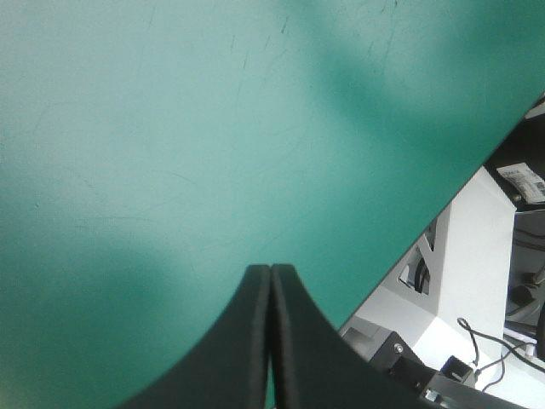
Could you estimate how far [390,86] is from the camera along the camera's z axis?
16.35 inches

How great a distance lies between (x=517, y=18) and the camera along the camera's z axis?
0.487m

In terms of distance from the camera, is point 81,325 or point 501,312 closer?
point 81,325

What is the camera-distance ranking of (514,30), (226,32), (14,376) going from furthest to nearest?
(514,30)
(226,32)
(14,376)

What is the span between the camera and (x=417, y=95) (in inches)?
16.70

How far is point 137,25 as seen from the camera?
0.342 m

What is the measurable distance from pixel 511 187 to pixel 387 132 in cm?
27.8

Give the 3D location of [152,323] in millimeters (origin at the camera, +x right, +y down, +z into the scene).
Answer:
(-86, 103, 312)

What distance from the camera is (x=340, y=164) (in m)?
0.384

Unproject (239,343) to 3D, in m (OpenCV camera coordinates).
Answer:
(-0.005, 0.029, 0.077)

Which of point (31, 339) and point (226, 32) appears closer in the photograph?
point (31, 339)

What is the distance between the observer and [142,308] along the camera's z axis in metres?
0.311

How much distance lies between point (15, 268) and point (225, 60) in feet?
0.737

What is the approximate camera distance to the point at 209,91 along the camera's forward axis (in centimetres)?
35.3

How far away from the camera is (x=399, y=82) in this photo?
0.419m

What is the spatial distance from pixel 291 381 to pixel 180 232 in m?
0.272

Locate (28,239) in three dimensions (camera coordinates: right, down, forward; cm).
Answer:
(-16.6, 3.9, 29.4)

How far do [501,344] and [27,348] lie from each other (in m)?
0.564

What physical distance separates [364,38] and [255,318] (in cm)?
38.1

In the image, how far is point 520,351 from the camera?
59.3 centimetres

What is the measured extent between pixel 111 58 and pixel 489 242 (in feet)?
1.719

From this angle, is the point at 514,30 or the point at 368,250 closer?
the point at 368,250

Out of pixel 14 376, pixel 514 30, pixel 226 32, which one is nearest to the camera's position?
pixel 14 376
